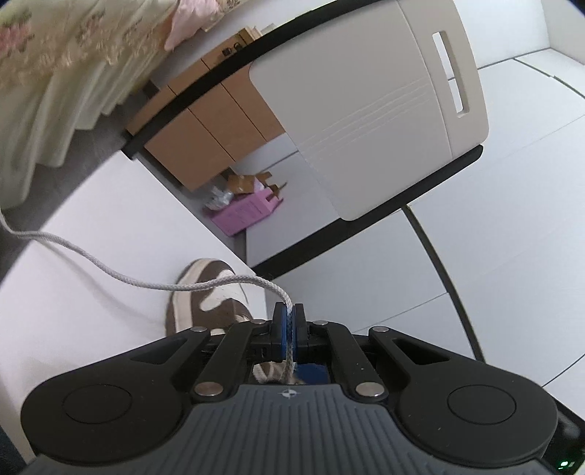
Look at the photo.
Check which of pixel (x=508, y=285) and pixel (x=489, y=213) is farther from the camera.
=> Pixel (x=489, y=213).
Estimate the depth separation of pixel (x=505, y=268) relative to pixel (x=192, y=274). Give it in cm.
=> 29 cm.
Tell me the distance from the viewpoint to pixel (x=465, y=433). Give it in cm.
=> 4 cm.
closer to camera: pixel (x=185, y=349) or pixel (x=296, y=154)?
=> Pixel (x=185, y=349).
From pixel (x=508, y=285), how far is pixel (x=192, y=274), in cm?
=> 74 cm.
